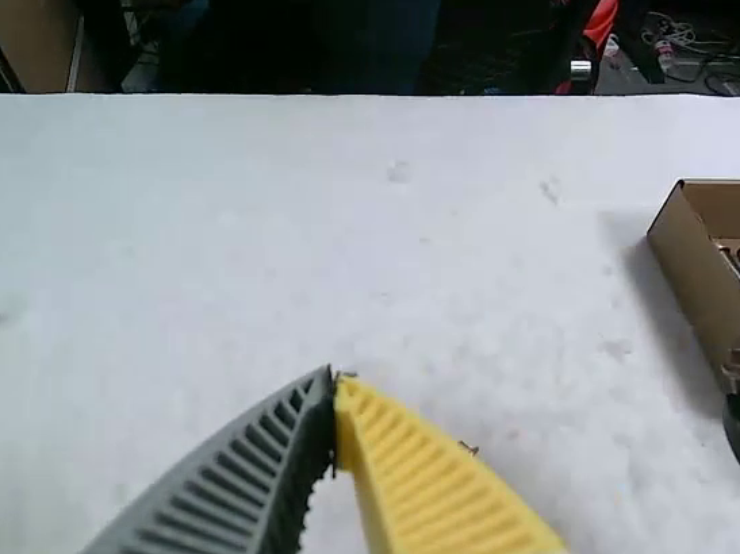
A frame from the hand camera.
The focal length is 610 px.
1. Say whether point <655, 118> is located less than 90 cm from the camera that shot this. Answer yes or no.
yes
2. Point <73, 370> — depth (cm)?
about 28.6 cm
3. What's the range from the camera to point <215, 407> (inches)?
about 11.2 in
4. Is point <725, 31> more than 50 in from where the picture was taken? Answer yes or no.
yes
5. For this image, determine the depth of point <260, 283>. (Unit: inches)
about 12.8 in
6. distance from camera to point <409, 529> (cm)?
about 8.7 cm
